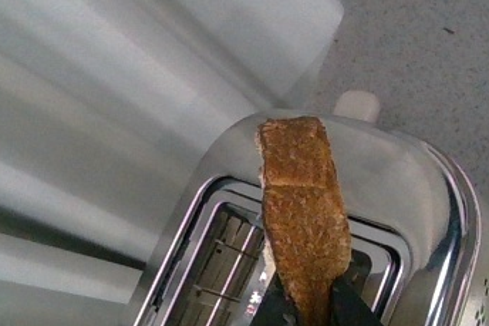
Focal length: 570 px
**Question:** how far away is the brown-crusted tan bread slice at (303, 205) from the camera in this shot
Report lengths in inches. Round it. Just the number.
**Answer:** 4

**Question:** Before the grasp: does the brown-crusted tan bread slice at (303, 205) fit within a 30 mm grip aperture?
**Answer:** yes

